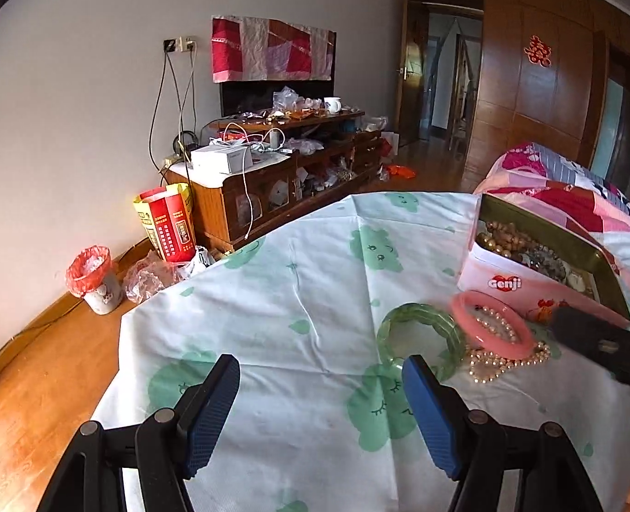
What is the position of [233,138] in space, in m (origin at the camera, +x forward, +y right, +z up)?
(1.252, -0.392, 0.579)

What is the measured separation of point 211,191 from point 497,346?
1.106 metres

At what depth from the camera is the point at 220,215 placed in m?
1.108

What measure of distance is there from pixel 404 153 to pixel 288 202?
210.2 cm

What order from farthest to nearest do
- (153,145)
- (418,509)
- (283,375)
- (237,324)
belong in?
(153,145)
(237,324)
(283,375)
(418,509)

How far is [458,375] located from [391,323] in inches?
2.38

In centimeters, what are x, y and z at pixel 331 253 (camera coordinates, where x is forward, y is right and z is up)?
(25.5, 1.4, 0.2)

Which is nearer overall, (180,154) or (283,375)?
(283,375)

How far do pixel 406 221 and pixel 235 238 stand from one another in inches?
38.04

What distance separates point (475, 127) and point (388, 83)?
101.0 cm

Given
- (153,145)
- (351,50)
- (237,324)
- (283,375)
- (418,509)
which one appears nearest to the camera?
(418,509)

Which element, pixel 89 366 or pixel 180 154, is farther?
pixel 180 154

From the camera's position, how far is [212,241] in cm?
124.3

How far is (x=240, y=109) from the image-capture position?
127.4 cm

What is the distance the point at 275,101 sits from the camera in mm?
1304

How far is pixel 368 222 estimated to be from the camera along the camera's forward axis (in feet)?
0.977

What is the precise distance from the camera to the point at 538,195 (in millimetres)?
651

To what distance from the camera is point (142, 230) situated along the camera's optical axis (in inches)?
47.73

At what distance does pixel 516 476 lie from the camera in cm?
9.4

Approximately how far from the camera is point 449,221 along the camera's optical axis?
0.324m

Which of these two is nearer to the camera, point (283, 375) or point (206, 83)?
point (283, 375)

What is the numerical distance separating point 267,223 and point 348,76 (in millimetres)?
1515

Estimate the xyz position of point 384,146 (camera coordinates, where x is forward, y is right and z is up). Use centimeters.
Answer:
(248.3, 65.0, 104.4)
